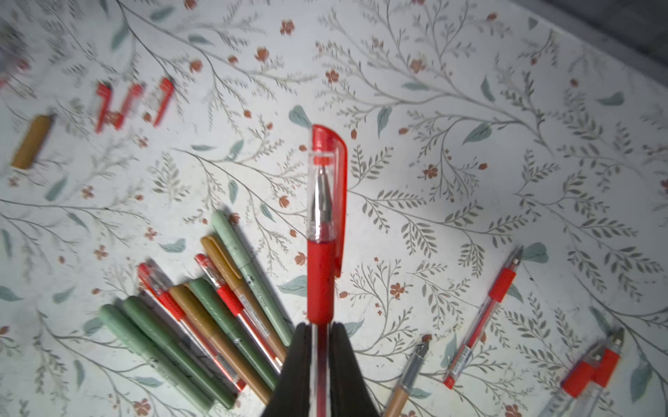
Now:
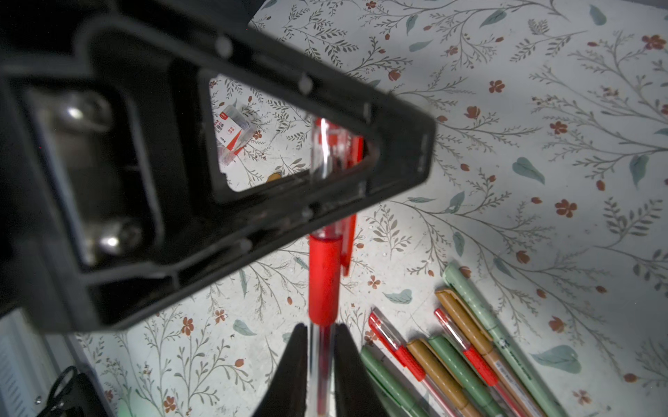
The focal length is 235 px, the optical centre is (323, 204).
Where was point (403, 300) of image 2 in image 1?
[177, 249]
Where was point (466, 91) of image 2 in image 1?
[259, 31]
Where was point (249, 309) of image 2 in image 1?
[15, 273]
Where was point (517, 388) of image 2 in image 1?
[255, 314]
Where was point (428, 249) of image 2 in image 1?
[204, 198]
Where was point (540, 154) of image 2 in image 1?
[313, 102]
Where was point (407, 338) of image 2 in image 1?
[177, 284]
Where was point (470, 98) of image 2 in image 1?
[262, 39]
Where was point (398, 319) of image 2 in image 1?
[171, 267]
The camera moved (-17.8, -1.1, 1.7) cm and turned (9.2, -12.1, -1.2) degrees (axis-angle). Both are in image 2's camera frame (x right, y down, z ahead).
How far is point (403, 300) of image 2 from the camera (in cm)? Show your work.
Same point in image 1: (177, 249)
Lens distortion: small, but non-square pixels can throw off triangulation
Depth by eye ≈ 23.7 cm
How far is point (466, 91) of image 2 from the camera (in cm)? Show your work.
Same point in image 1: (259, 31)
Lens distortion: small, but non-square pixels can throw off triangulation
Depth by eye ≈ 27.6 cm
